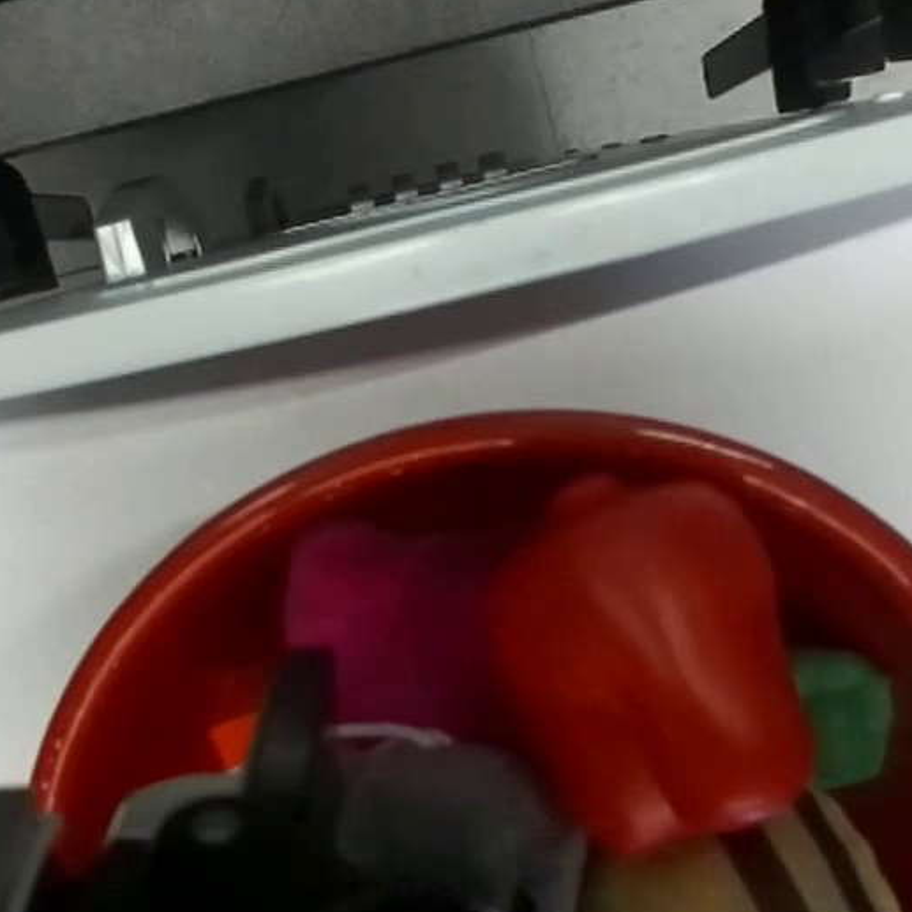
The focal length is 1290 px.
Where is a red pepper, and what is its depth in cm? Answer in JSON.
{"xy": [637, 612], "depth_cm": 16.7}
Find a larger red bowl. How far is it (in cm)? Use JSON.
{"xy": [471, 471], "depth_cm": 19.3}
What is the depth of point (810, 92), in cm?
38.5
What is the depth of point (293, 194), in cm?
72.7
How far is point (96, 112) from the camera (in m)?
0.343
